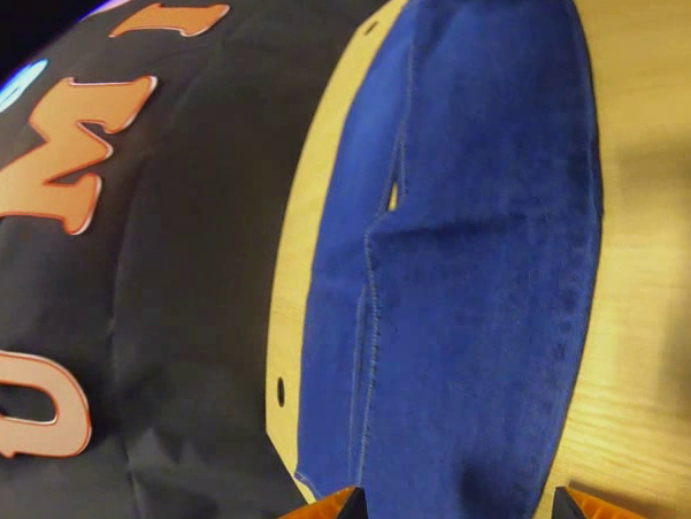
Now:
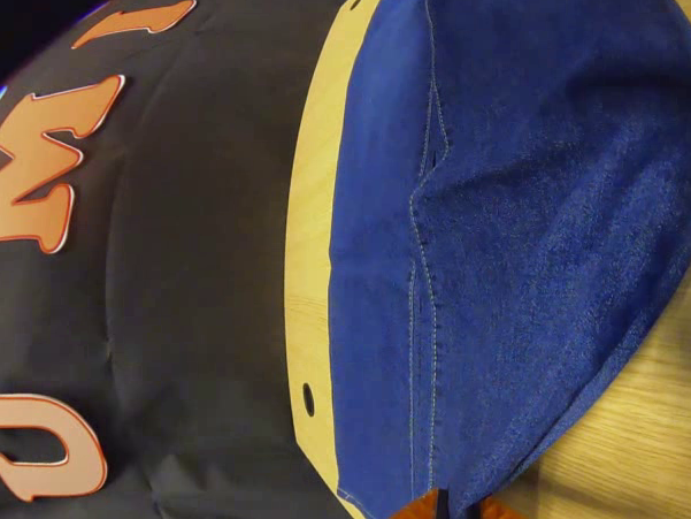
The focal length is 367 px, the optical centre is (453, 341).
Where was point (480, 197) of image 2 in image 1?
[410, 239]
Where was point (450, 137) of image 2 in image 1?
[403, 188]
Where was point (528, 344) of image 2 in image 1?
[423, 346]
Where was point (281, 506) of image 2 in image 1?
[244, 488]
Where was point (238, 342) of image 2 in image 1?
[227, 334]
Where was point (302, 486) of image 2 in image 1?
[265, 467]
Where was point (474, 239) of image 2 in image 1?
[403, 270]
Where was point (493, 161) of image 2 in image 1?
[421, 214]
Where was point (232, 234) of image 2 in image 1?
[235, 237]
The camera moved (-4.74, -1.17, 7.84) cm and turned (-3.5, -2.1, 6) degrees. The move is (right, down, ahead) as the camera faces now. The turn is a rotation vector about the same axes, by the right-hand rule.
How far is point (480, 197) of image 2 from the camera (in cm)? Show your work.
Match in image 1: (410, 239)
Lens distortion: too large to triangulate
Estimated depth ≈ 18.7 cm
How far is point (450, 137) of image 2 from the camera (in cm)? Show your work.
Match in image 1: (403, 188)
Lens distortion: too large to triangulate
Estimated depth ≈ 21.2 cm
